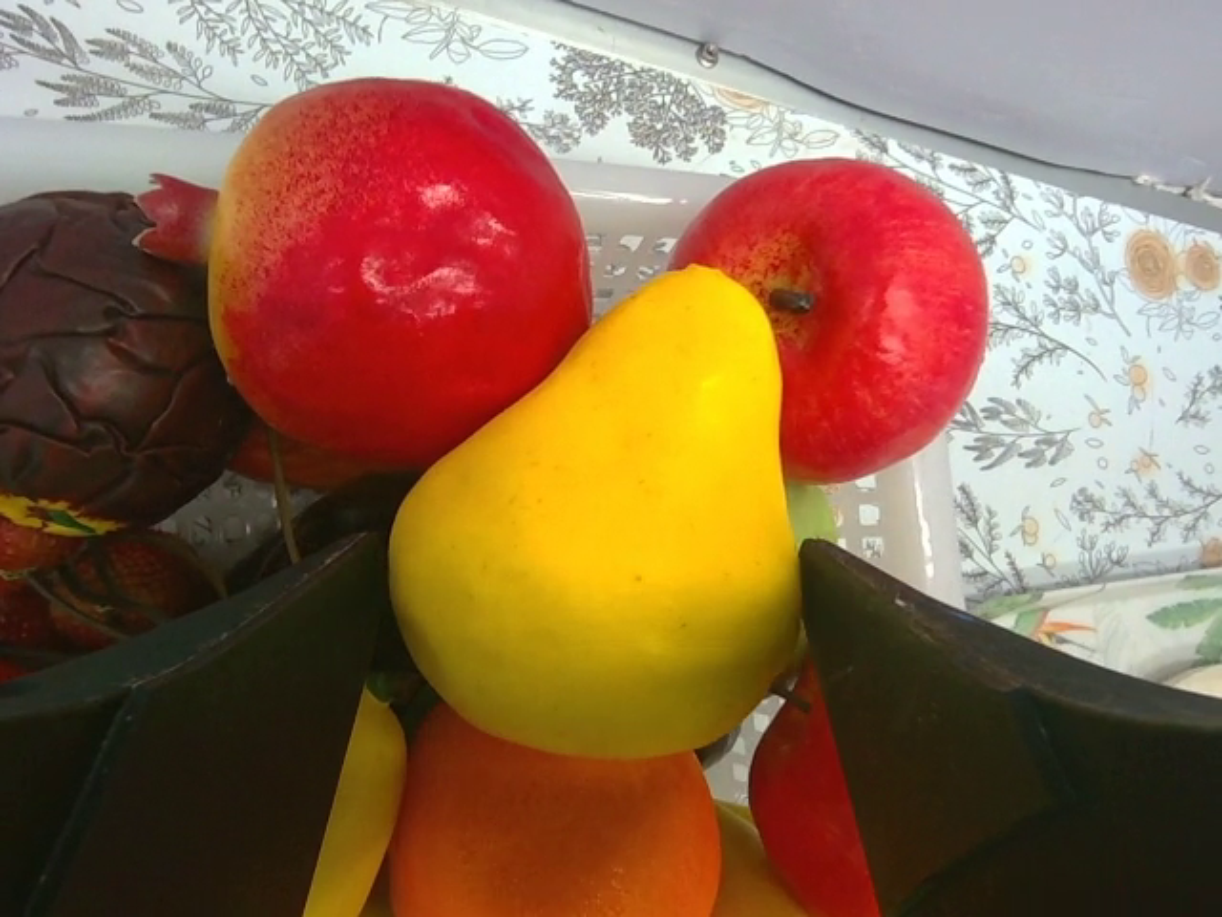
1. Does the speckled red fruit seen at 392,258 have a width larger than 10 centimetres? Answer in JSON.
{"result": false}
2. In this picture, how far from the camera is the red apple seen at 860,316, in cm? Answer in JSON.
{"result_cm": 15.6}
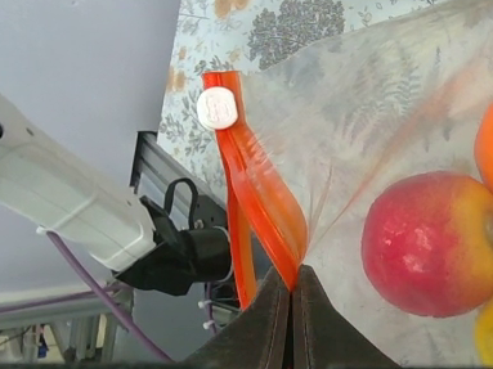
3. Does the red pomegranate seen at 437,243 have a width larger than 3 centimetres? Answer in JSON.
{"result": true}
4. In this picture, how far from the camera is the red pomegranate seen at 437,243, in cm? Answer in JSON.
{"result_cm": 24.3}
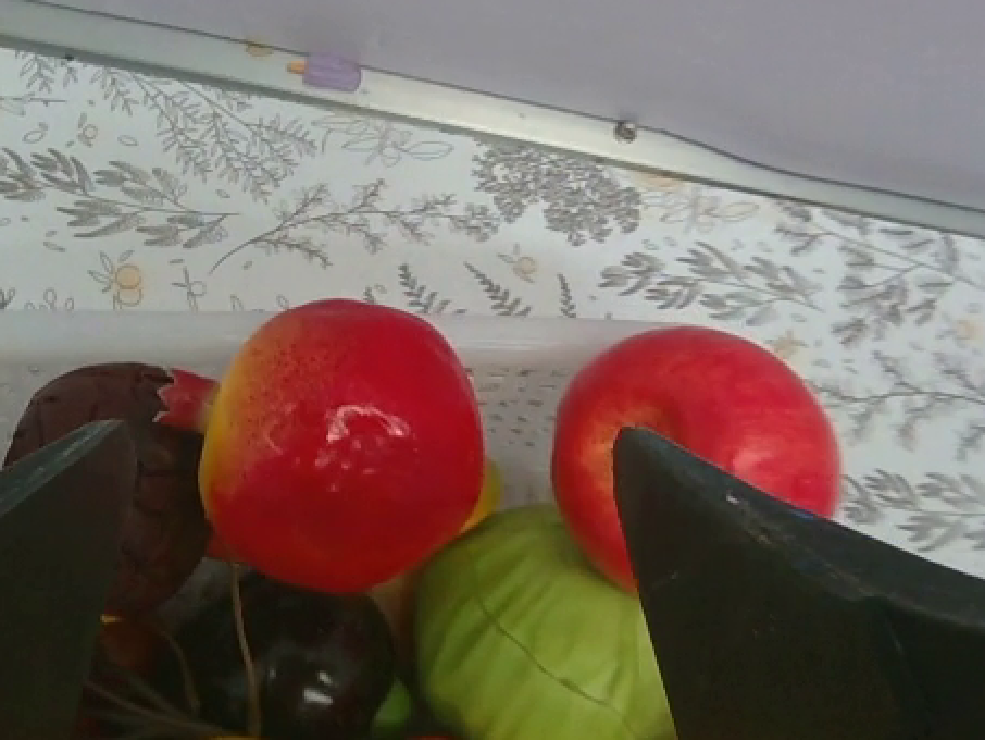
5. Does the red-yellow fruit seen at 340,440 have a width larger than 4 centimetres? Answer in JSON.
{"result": true}
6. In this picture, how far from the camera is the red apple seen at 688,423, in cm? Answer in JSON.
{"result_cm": 21.9}
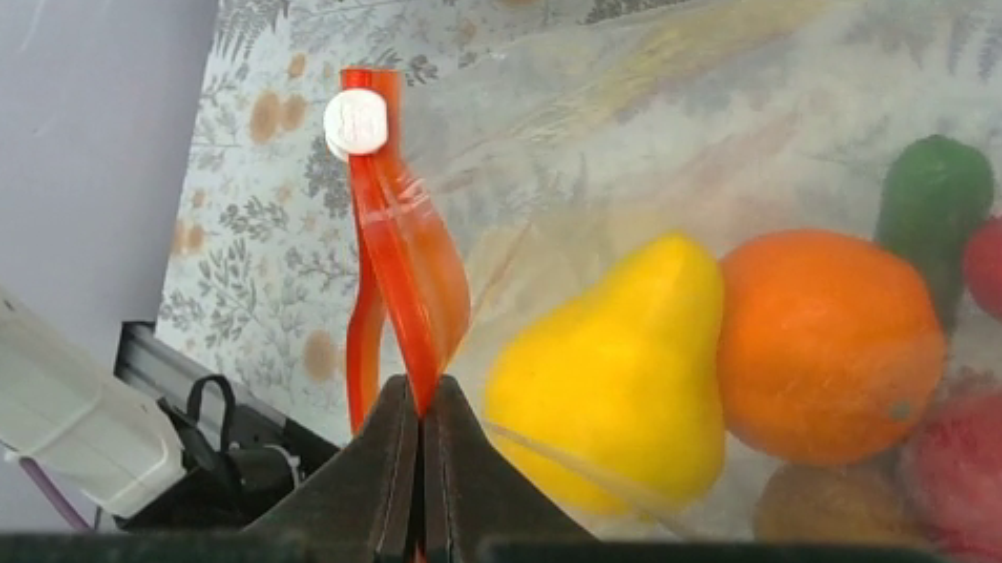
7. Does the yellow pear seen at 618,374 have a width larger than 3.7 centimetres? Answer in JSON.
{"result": true}
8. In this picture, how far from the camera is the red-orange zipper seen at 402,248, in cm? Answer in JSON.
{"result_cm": 13.8}
